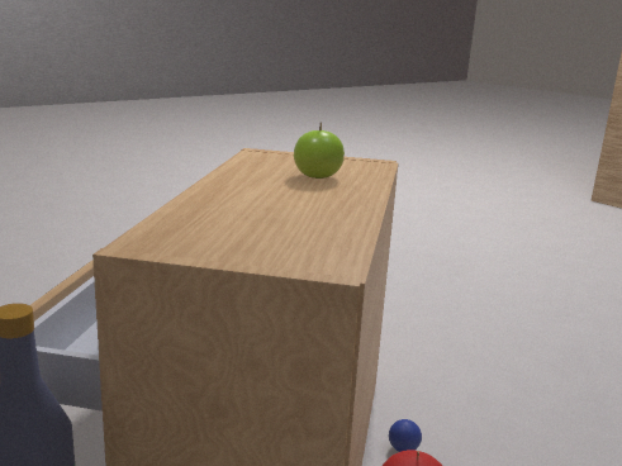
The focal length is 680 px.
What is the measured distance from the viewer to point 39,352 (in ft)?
2.00

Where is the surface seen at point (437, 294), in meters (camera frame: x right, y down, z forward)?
(0.257, 0.125, 1.391)

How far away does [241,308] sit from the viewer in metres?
0.53

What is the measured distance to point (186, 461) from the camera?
586 mm

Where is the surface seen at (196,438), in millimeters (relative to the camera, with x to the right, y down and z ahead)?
(-98, 177, 577)

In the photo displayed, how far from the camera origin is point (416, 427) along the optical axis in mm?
871

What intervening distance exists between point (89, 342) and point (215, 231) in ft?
0.76

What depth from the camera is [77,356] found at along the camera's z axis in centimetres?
60.5

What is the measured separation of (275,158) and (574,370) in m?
0.61

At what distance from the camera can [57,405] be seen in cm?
57.1

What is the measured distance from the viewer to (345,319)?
0.52m

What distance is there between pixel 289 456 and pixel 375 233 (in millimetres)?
213

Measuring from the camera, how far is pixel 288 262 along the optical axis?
548 millimetres
